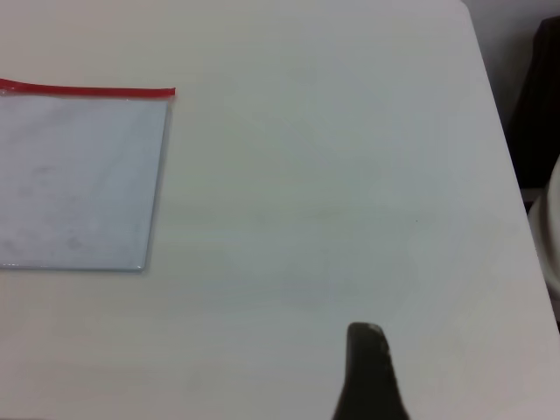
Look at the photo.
The camera's distance to the spot at pixel [322, 119] comes out to 613 mm.
The camera's distance to the spot at pixel [557, 214] comes out to 660 mm.
The camera's distance to the spot at pixel [158, 37] comes out to 675 mm.
The camera's distance to the spot at pixel [339, 310] comes out to 492 mm.
The camera's distance to the spot at pixel [491, 68] comes out to 1008 mm.
